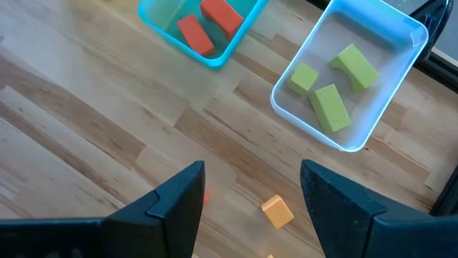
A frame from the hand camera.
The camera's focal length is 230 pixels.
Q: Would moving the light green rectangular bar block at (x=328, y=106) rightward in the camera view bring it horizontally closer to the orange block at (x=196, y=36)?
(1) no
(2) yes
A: 1
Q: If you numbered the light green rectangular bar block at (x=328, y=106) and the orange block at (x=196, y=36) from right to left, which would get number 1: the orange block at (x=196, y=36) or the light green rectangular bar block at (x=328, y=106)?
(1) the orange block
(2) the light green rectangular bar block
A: 2
